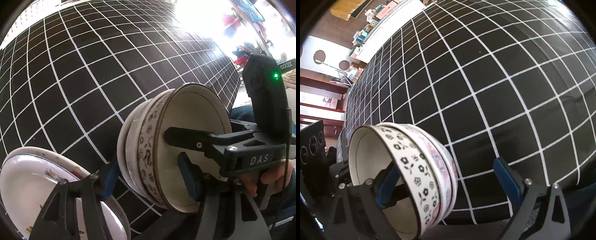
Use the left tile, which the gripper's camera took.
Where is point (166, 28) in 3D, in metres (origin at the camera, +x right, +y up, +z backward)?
(0.050, 0.277, -0.239)

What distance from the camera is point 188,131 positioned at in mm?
99

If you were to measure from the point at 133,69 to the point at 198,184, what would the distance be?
6.87 inches

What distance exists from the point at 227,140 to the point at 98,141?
0.448ft

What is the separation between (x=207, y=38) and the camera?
1.181 feet

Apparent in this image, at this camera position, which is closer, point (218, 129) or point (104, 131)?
point (218, 129)

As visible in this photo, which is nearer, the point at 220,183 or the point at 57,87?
the point at 220,183

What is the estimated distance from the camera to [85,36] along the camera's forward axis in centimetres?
13.9

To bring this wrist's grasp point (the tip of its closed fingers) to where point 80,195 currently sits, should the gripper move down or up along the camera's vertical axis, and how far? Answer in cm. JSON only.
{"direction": "down", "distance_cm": 1.9}

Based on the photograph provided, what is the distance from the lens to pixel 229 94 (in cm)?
29.9

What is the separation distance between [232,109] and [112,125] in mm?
332

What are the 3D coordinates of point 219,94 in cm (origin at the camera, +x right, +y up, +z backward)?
(19.8, 8.1, -26.7)

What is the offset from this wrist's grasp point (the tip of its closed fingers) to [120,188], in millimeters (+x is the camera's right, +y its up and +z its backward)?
(-38, -49, 6)

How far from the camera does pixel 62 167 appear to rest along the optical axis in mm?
70

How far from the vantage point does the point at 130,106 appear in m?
0.153

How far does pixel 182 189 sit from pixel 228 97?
1.068 ft

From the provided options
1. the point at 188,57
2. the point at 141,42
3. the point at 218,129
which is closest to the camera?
the point at 218,129

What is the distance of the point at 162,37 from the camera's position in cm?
21.8

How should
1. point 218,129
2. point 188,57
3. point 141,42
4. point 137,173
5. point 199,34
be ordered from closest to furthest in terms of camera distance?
point 137,173, point 218,129, point 141,42, point 188,57, point 199,34

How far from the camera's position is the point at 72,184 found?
0.064 metres

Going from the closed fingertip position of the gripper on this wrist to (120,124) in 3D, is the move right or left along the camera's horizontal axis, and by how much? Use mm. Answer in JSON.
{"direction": "left", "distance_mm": 37}

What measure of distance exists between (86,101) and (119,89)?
5.0 centimetres

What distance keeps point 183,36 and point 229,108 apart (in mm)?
265

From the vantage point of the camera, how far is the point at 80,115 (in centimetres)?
12.3

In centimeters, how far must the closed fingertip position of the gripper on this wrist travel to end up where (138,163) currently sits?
7.0

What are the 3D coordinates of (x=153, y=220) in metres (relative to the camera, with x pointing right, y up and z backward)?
(0.007, -0.154, -0.129)

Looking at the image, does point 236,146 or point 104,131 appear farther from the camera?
point 104,131
